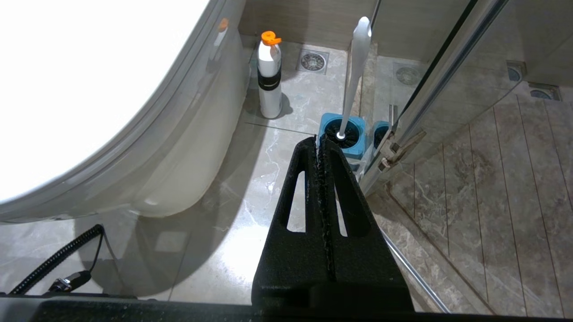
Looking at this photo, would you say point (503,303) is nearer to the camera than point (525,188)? yep
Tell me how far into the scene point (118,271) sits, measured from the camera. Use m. 0.637
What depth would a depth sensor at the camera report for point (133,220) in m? 0.690
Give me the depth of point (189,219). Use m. 0.689
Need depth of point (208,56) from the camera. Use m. 0.454
